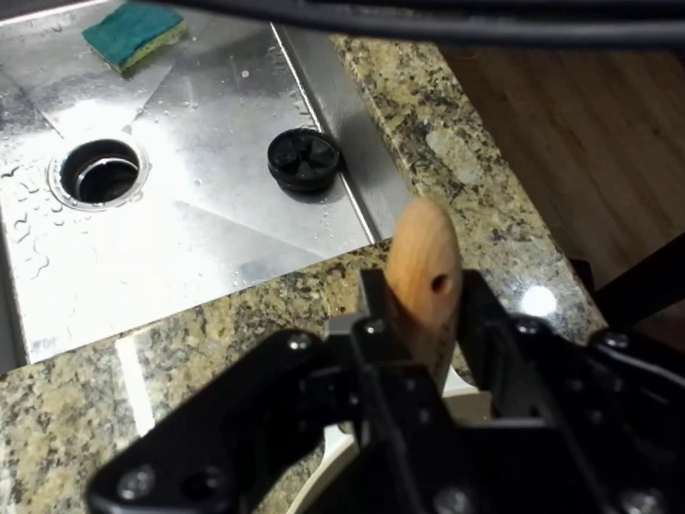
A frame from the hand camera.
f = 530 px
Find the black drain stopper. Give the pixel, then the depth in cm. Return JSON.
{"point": [304, 160], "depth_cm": 61.7}

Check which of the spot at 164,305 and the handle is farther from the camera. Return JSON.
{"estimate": "spot at 164,305"}

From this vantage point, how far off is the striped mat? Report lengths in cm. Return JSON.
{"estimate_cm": null}

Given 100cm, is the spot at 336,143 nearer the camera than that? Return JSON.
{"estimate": true}

